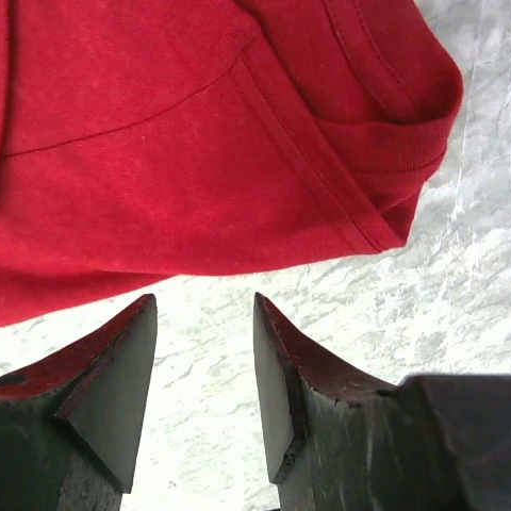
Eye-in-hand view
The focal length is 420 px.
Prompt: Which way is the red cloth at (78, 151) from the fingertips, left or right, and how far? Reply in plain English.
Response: In the left-right direction, the red cloth is displaced from the claw by 5.1 centimetres left.

